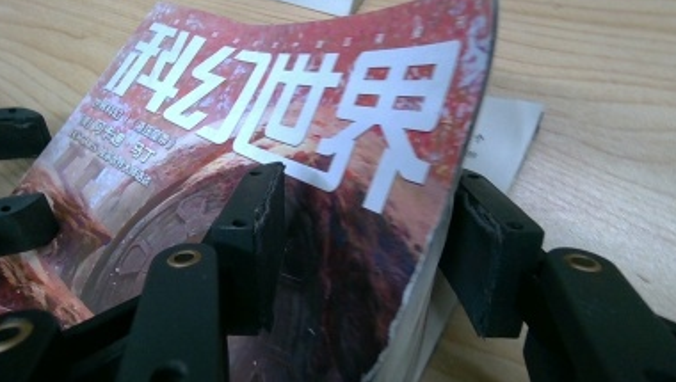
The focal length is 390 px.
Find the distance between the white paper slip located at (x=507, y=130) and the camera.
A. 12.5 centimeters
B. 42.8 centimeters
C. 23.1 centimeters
A.
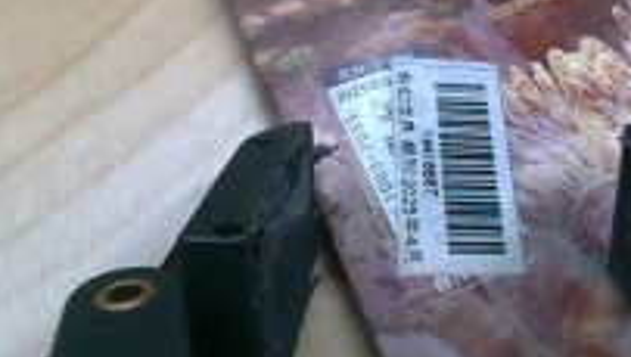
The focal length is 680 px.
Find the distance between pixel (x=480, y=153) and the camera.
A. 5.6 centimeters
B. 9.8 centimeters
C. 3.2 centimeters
B.
